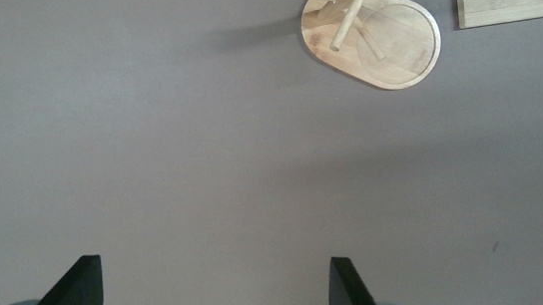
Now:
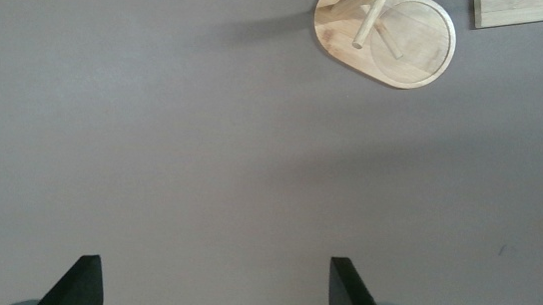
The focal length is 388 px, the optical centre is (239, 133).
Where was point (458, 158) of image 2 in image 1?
[448, 157]
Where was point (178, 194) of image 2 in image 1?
[173, 200]
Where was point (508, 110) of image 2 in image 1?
[496, 108]
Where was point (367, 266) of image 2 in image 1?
[362, 266]
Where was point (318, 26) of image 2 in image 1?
[306, 31]
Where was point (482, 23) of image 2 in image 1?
[466, 23]
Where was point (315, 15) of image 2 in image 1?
[302, 20]
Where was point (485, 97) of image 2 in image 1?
[472, 95]
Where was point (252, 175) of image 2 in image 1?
[245, 179]
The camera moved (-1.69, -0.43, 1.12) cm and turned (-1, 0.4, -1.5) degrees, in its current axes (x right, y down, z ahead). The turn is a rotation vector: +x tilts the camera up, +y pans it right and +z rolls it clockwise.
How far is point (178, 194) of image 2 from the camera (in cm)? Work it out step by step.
In image 1: (173, 200)
Lens distortion: small
Corrected for the turn = (173, 200) rotated by (1, -0.4, 1.5) degrees = (169, 191)
Shift in x = 169 - 178 = -9 px, too small to triangulate
Estimated depth: about 62.0 cm
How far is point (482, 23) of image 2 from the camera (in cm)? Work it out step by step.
In image 1: (466, 23)
Lens distortion: small
Corrected for the turn = (466, 23) rotated by (1, -0.4, 1.5) degrees = (466, 22)
Shift in x = 466 - 482 = -16 px
Pixels from centre = 466 - 239 = 227 px
Depth = (focal length * move right - pixels from centre * move ahead) / shift = (388 * (-1.69) - 227 * 1.12) / (-16) = (-655.72 - 254.24) / (-16) = -909.96 / (-16) = 56.9 cm
